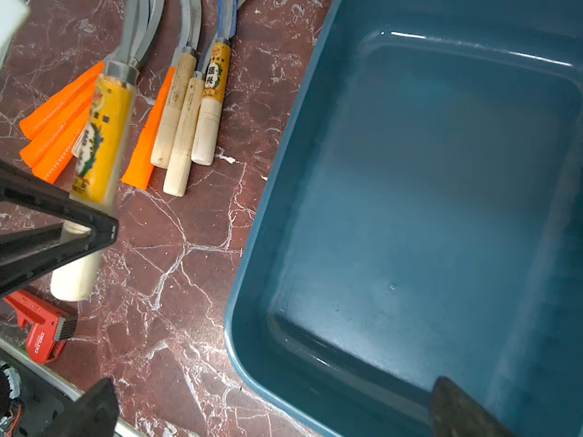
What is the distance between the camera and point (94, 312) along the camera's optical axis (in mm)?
369

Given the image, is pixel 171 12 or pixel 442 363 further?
pixel 171 12

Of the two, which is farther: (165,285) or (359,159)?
(165,285)

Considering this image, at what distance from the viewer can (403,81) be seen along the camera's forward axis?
1.036 ft

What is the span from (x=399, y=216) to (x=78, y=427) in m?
0.28

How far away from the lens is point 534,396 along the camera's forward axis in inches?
9.73

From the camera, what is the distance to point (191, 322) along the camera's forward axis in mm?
342

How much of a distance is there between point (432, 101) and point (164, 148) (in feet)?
0.93

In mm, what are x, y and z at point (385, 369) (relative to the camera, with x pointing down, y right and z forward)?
(129, 85, 294)

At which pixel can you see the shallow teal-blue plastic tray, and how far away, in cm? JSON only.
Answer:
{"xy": [435, 207], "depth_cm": 29.9}

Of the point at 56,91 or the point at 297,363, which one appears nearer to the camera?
the point at 297,363

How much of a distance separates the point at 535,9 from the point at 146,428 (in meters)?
0.52

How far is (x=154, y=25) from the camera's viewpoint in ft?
1.26

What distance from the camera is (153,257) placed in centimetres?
36.0

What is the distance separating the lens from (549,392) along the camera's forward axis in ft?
0.78

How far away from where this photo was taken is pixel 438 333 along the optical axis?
0.943ft

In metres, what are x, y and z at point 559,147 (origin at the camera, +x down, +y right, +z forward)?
(-0.056, 0.227, 0.284)

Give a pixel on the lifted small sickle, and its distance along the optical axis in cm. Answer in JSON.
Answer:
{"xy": [105, 133], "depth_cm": 17.1}

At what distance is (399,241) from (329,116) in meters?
0.14
